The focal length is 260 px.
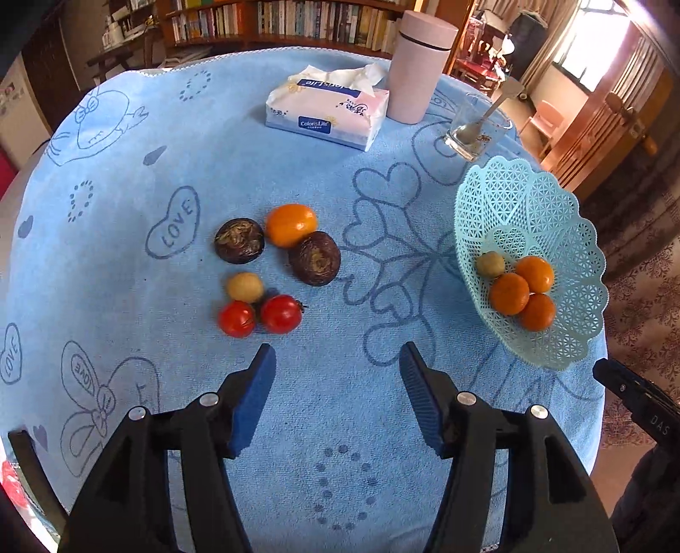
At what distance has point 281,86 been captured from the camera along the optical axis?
0.773 feet

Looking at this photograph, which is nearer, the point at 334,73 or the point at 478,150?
the point at 334,73

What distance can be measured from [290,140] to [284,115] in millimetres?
30

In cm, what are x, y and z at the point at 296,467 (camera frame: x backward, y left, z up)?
(-15.6, 3.1, -13.8)

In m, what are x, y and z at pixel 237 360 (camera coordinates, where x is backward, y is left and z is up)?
(-0.181, 0.075, -0.060)

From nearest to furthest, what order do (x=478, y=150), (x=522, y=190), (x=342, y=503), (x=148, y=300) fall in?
1. (x=342, y=503)
2. (x=148, y=300)
3. (x=522, y=190)
4. (x=478, y=150)

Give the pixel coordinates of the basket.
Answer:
[565, 238]

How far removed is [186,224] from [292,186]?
10.9cm

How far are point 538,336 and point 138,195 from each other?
44.4 cm

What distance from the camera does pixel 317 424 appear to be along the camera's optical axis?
17.1 centimetres

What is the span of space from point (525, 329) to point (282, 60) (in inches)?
19.48

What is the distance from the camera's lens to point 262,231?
20.9 centimetres

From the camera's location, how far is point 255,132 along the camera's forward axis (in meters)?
0.260

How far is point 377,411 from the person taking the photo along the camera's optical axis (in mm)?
179

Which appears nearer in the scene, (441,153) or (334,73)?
(334,73)

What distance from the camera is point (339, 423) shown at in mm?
172

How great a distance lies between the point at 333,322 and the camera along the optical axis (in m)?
0.200

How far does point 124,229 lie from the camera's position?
202mm
